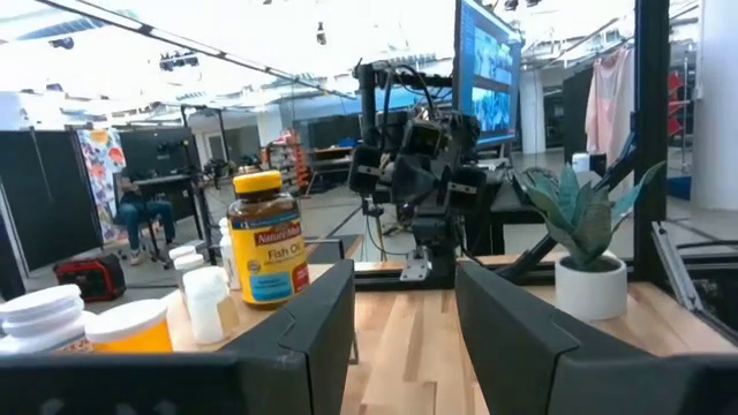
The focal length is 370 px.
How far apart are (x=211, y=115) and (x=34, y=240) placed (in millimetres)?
2407

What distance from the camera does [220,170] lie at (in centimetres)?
481.5

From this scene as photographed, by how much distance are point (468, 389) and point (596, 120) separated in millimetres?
4253

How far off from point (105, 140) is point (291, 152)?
2.372m

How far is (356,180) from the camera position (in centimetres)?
51.4

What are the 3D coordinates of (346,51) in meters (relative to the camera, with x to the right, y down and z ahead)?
(-0.329, -2.043, 4.770)

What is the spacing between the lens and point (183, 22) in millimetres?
3927

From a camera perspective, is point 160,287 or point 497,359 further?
point 160,287

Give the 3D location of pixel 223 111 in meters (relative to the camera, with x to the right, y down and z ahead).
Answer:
(-1.956, -1.306, 4.881)

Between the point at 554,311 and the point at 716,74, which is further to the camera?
the point at 716,74

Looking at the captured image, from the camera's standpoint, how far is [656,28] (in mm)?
557

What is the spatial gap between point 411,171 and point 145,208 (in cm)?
442.8

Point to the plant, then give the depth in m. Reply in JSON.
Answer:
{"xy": [586, 235], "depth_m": 0.546}

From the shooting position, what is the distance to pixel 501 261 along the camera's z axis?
0.821m

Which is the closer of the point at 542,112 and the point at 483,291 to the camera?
the point at 483,291

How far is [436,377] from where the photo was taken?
1.537 feet

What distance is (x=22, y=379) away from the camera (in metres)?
0.035

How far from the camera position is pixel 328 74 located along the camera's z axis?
4.862 meters
